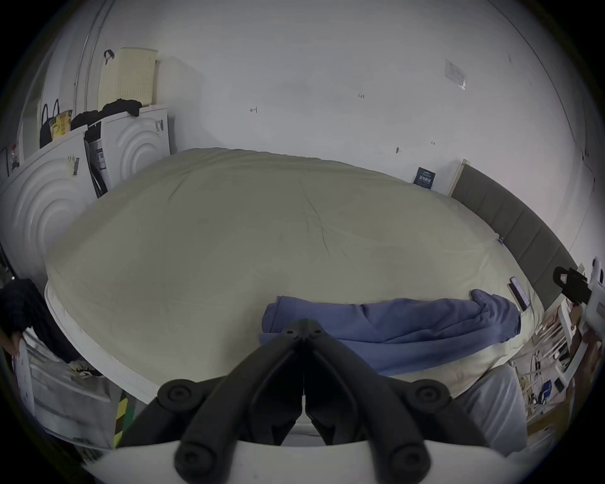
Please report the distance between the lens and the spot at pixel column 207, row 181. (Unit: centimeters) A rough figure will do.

Close to 56 cm.

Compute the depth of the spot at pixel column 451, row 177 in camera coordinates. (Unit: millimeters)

About 1084 mm from the camera.

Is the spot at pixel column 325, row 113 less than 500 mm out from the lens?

No

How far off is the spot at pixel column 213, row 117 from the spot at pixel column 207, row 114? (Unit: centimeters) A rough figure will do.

That's roughly 6 cm.

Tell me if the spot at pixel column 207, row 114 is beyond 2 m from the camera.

No

